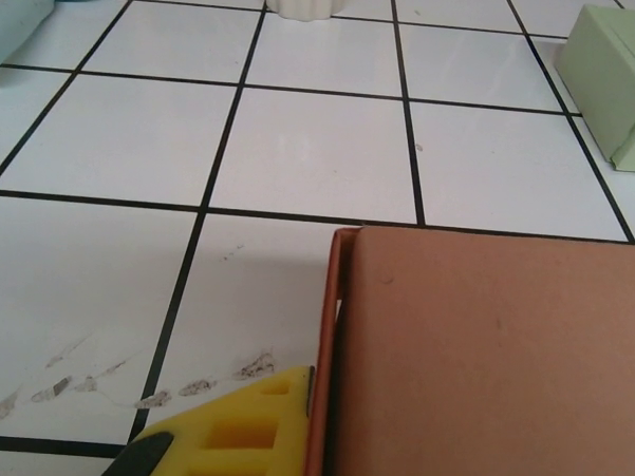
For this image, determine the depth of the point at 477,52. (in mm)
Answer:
291 mm
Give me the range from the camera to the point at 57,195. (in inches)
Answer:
7.5 in
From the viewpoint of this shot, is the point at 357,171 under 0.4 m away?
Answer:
yes
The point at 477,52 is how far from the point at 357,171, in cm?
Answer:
15.7 cm
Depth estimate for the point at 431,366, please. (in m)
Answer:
0.064 m
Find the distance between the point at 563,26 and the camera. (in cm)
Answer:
32.5 cm
